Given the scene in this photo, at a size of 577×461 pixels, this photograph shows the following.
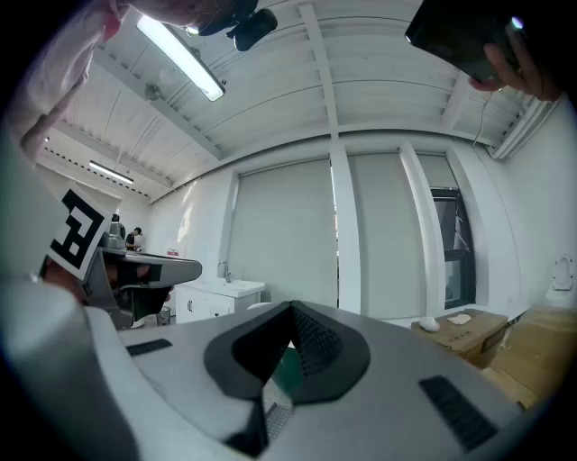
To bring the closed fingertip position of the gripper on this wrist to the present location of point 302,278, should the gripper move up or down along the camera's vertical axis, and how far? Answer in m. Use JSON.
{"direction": "down", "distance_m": 0.472}

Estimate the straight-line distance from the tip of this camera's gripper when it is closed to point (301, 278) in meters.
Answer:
1.523

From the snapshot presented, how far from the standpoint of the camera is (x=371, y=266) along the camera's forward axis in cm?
132.9

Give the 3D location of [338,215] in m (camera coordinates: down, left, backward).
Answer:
(-0.199, -0.526, -1.438)

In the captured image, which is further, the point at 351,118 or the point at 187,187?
the point at 187,187

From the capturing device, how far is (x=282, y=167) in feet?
6.583

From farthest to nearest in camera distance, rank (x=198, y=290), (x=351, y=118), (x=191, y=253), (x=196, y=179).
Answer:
(x=196, y=179)
(x=191, y=253)
(x=351, y=118)
(x=198, y=290)

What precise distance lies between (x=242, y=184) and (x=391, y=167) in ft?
7.588

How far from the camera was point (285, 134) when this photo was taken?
1.716m

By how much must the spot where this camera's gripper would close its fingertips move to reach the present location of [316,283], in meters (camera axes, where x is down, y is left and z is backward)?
(0.508, -0.307, -1.377)

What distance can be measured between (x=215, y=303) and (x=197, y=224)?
1.616 metres

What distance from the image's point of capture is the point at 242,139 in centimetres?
186.5

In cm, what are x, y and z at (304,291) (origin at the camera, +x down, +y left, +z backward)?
(66.6, -16.0, -150.5)

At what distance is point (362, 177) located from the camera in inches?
62.16

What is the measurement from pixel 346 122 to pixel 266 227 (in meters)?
1.799

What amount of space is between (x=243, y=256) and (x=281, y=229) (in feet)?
2.191

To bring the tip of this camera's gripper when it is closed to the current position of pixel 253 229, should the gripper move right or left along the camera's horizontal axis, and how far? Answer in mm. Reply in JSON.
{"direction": "left", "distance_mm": 516}

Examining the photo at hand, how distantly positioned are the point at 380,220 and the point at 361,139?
1111 mm

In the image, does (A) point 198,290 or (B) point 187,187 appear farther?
(B) point 187,187

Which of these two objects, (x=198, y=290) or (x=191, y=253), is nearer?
(x=198, y=290)

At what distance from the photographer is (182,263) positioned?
162 mm

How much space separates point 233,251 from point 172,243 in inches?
50.18

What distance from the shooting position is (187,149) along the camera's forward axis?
1.891 m

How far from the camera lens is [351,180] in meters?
1.477

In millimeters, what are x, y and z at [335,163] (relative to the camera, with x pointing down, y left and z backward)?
(-909, -584, -1597)

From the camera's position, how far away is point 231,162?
7.247 feet

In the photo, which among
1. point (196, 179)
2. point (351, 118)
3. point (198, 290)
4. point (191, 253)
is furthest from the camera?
point (196, 179)
